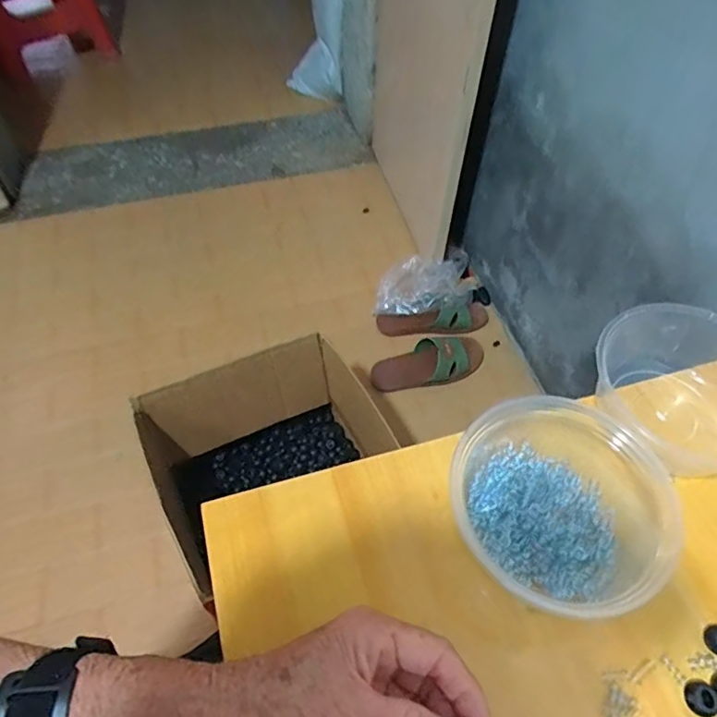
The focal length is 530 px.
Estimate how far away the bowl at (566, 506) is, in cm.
35.5
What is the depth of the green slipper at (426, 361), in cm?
103.3
